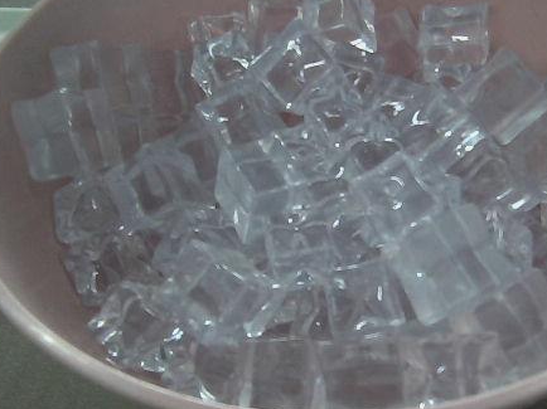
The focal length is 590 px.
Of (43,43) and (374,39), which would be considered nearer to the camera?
(43,43)

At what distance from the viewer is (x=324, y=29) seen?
0.729 ft

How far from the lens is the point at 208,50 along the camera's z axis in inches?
8.86

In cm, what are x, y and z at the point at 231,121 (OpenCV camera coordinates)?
(-1.4, -2.8, 20.5)

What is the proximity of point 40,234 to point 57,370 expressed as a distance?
0.234 ft

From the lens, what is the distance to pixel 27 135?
7.25 inches

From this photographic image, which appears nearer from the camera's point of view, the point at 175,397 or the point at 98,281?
the point at 175,397

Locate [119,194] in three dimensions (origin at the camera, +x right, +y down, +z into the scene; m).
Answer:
(-0.048, -0.003, 0.188)

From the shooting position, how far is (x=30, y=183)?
0.18 m

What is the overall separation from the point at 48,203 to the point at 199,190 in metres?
0.04

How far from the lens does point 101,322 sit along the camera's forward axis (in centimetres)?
15.7

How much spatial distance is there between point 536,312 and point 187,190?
0.11m

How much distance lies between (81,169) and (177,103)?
4.7cm

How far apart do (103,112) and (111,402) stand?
101mm

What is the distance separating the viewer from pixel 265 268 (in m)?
0.17

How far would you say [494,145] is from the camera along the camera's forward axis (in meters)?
0.19

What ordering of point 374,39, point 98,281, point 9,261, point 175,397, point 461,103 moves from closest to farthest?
point 175,397 → point 9,261 → point 98,281 → point 461,103 → point 374,39

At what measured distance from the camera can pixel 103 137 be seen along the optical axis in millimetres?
194

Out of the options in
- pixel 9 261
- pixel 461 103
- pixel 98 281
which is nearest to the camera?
pixel 9 261

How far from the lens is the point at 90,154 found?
189 mm

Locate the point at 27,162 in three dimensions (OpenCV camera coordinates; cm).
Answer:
(-7.3, -1.2, 18.3)

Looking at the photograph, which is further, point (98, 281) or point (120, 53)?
point (120, 53)
